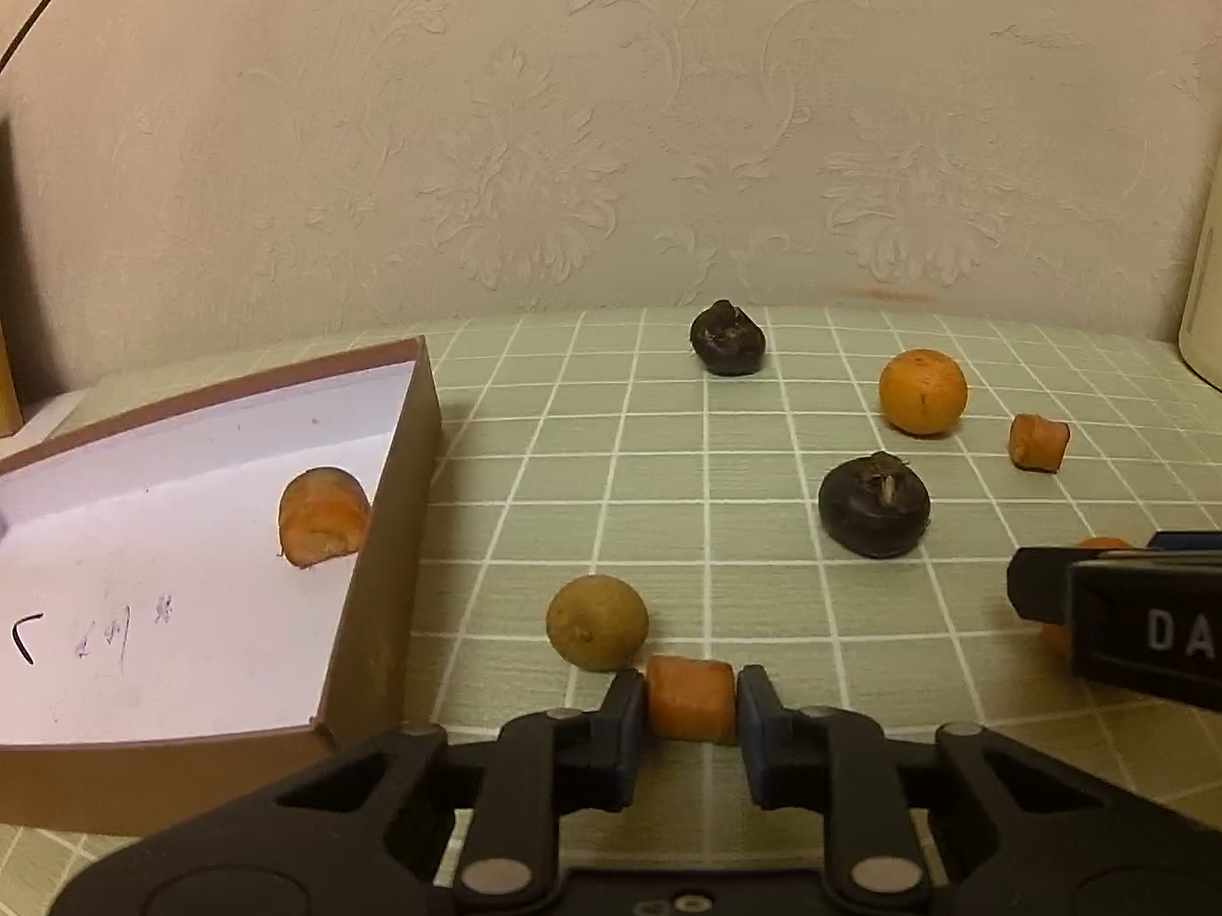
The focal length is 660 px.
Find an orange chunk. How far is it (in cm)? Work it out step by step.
Pixel: (690, 698)
Endpoints: (690, 658), (690, 741)
Apparent size = 741 - 658 = 83 px
True size ≈ 2.0 cm
Depth = focal length · true size / apparent size = 660 · 2.0 / 83 = 15.9 cm
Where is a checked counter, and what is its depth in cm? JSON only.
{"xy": [551, 461], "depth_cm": 27.0}
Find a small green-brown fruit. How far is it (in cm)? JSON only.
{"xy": [597, 621], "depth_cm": 16.9}
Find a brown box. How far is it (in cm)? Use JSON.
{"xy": [391, 550], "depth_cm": 18.3}
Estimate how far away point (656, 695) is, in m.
0.15
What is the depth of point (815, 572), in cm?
21.4
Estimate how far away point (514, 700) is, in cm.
17.4
